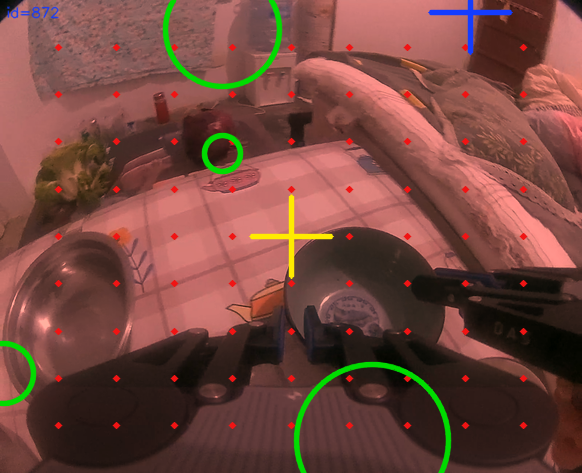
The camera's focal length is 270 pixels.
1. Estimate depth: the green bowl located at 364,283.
around 7.7 inches
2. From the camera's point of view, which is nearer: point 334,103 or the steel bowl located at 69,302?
the steel bowl located at 69,302
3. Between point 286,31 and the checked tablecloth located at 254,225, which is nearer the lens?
the checked tablecloth located at 254,225
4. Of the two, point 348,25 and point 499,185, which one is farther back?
point 348,25
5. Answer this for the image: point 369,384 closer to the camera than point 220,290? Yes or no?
yes
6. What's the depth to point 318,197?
around 12.3 inches
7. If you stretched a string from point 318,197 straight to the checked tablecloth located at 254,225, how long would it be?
around 3.3 inches
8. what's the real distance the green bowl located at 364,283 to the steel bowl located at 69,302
around 10.5 inches
